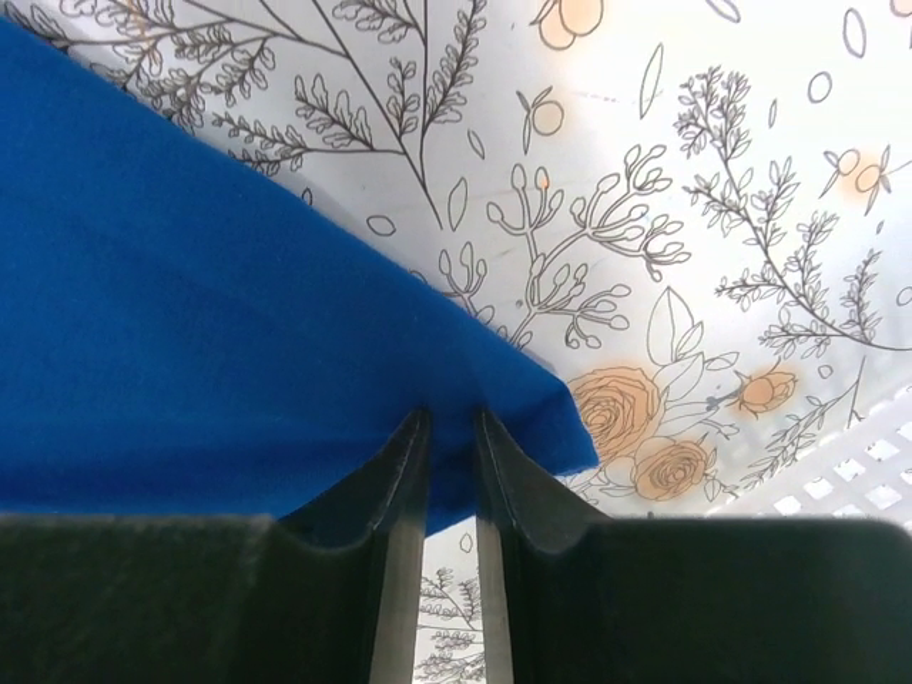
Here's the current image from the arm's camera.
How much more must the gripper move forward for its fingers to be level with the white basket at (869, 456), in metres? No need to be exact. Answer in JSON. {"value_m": 0.02}
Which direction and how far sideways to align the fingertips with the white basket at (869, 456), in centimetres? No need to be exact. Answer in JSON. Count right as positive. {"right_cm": 15}
